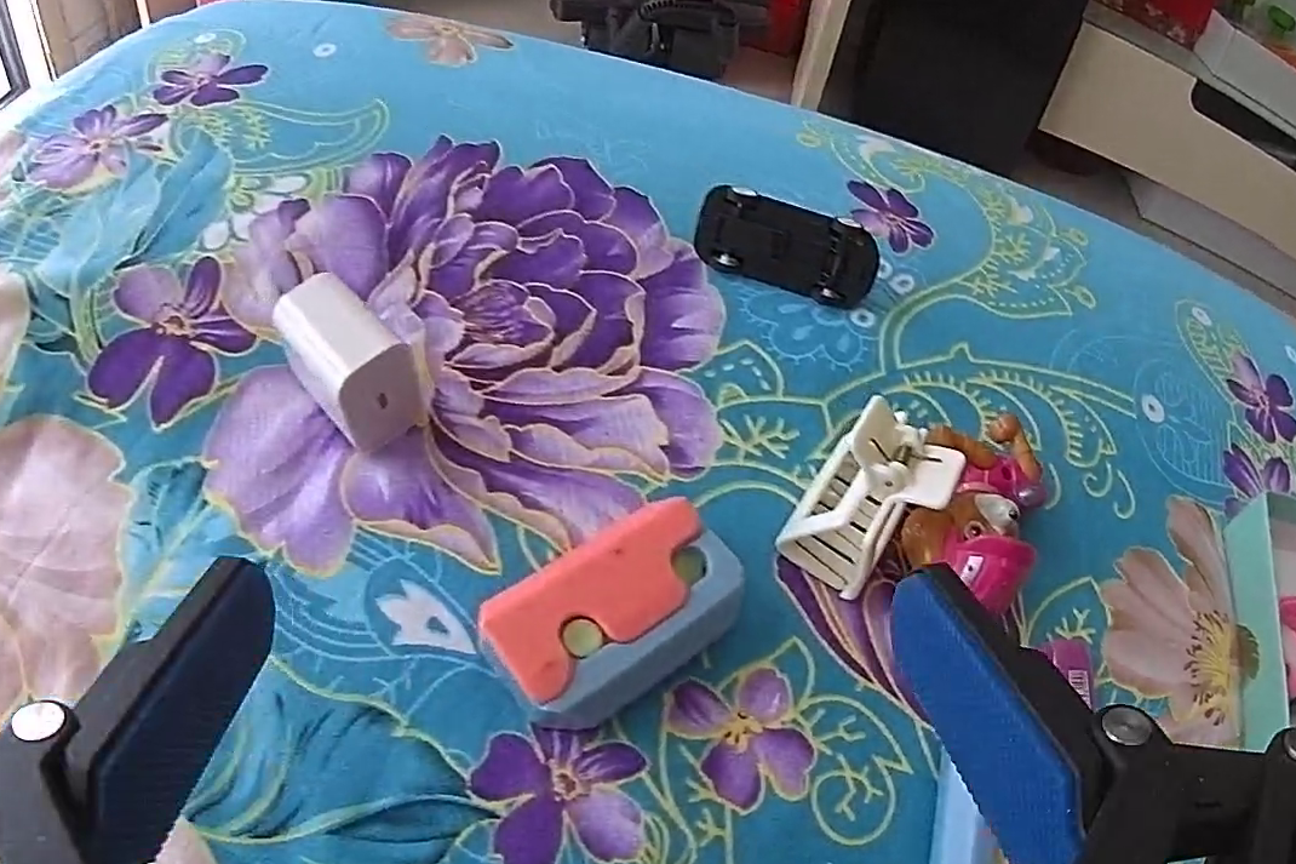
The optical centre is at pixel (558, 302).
Where would the black toy car be in the camera's coordinate system (x right, y down, z forward)? Give x, y, z in centimetres. (8.4, -4.0, 28.3)
quick one: x, y, z of the white clip from the camera in centimetres? axes x right, y down, z forward. (7.9, 4.3, 19.7)
Taking the camera as the origin, where is the white charger? Express it as x, y, z in centimetres along x right, y down, z forward. (-6.6, 0.6, 20.5)
